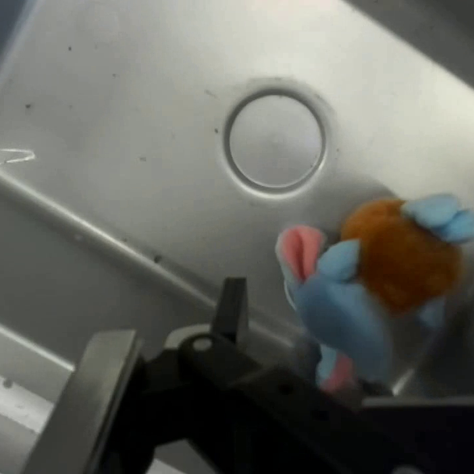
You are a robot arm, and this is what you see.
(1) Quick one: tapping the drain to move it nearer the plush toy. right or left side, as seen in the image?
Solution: left
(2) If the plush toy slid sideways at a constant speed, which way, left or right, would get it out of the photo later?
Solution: left
